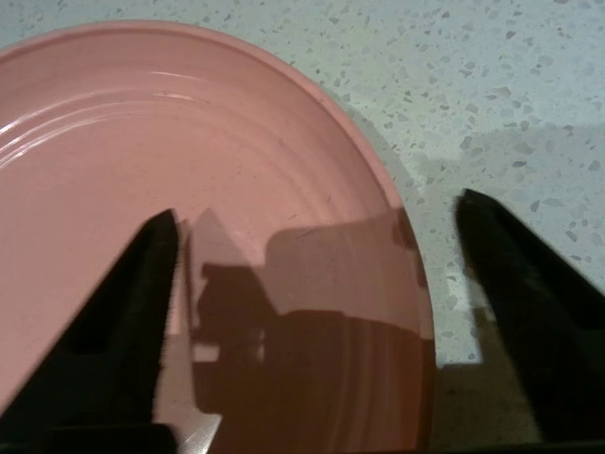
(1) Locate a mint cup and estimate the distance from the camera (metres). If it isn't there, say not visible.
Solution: not visible
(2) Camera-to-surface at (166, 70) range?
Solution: 0.145m
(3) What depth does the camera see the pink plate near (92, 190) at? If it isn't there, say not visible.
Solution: 0.147m
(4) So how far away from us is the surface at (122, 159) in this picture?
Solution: 0.148m
